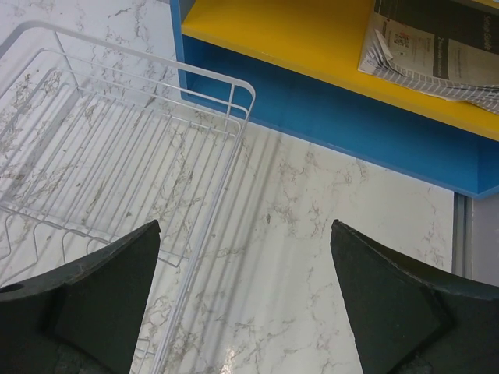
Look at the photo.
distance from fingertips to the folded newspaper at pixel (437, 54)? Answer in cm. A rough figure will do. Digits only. 38
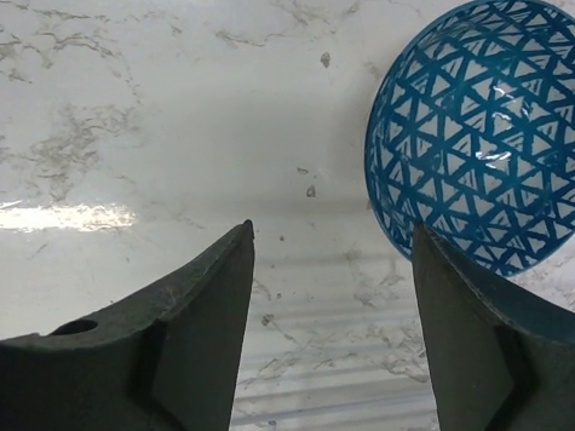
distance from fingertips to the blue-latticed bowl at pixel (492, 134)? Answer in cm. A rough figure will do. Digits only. 12
